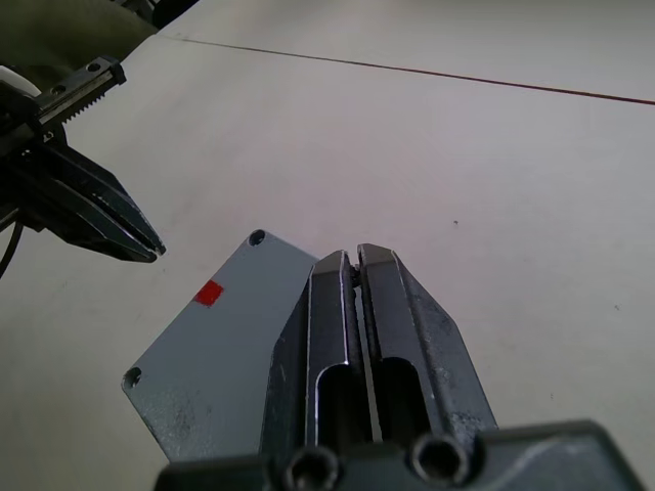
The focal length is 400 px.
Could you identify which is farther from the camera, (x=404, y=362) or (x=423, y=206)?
(x=423, y=206)

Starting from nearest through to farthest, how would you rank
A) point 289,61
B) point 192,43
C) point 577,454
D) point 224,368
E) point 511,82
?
1. point 577,454
2. point 224,368
3. point 511,82
4. point 289,61
5. point 192,43

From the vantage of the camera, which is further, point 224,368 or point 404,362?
point 224,368

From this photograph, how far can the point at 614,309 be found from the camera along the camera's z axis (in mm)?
143

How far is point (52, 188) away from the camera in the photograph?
0.16 m

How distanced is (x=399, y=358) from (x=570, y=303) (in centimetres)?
11.7

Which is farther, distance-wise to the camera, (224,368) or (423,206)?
(423,206)

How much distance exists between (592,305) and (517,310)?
26mm

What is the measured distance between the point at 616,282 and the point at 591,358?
33 mm

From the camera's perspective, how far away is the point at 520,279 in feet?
0.53

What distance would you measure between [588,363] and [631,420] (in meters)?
0.02

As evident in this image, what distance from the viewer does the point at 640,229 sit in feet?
0.52

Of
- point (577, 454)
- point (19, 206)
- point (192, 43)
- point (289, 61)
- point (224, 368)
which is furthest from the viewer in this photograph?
point (192, 43)

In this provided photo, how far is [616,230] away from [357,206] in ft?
0.38

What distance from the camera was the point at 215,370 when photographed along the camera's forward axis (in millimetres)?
112

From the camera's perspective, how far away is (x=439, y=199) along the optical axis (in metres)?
0.20

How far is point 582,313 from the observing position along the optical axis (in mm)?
145

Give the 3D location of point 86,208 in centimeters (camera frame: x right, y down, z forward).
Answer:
(-9.8, -1.4, 16.2)

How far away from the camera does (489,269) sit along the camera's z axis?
0.17 meters

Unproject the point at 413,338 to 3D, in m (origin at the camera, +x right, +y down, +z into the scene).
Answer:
(0.014, 0.016, 0.066)

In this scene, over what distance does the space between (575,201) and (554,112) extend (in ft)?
0.22

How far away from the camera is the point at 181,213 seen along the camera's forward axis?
0.27 metres

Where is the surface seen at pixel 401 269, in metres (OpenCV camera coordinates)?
(0.016, 0.006, 0.087)
